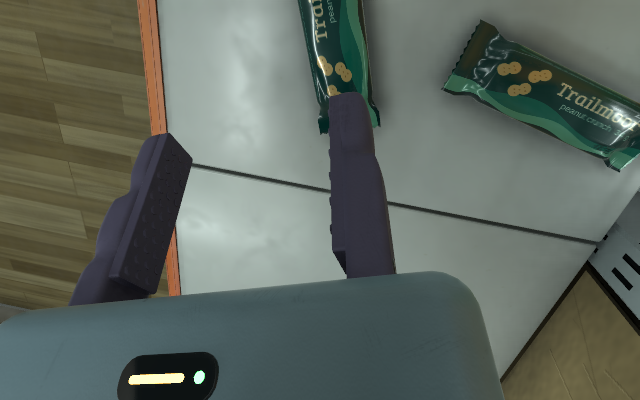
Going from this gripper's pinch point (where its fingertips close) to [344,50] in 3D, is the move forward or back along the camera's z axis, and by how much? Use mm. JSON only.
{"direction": "forward", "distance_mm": 43}

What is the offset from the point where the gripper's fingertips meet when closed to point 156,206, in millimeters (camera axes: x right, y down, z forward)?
(-57, 31, -5)

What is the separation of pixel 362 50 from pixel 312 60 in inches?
0.95

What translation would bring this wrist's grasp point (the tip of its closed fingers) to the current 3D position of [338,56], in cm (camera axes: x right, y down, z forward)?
(0.5, -3.9, 4.5)

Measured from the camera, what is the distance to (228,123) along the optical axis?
0.198 m

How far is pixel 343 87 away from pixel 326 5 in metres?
0.036

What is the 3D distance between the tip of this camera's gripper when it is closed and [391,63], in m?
0.076

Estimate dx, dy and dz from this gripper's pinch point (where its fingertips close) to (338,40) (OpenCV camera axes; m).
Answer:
(0.004, -0.045, 0.042)

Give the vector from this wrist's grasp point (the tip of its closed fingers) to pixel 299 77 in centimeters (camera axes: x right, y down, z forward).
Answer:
(-1.5, -3.6, 6.5)

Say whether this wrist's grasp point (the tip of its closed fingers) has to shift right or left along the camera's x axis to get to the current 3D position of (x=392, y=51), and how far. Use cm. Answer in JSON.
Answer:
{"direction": "right", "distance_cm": 3.2}

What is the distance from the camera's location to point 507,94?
6.28 inches

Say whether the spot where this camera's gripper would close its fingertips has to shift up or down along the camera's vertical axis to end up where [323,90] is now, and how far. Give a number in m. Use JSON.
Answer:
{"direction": "up", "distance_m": 0.026}

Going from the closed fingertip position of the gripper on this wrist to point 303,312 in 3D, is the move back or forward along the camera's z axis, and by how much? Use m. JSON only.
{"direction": "back", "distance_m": 0.058}

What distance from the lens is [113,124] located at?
1235mm

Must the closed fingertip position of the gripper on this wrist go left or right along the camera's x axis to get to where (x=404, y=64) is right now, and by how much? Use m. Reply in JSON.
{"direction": "right", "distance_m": 0.038}

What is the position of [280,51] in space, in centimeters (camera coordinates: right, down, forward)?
(-2.0, -7.7, 17.5)

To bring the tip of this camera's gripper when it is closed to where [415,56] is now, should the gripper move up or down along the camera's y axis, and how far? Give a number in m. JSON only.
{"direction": "up", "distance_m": 0.042}

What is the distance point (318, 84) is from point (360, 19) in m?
0.034

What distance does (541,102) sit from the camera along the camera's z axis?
6.27 inches

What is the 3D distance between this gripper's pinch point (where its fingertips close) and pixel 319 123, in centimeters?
7.0
